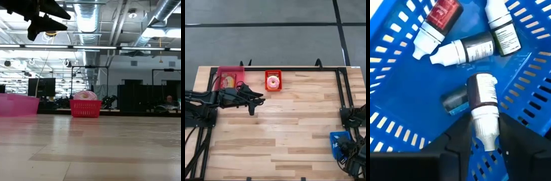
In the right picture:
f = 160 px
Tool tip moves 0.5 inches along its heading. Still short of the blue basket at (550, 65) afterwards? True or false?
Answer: true
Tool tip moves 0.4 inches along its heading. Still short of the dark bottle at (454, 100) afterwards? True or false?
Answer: true
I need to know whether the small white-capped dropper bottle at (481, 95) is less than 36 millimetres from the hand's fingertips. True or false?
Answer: true
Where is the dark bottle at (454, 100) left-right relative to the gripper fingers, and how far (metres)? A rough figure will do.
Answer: 0.02 metres left
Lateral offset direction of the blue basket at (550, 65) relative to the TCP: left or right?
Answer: right
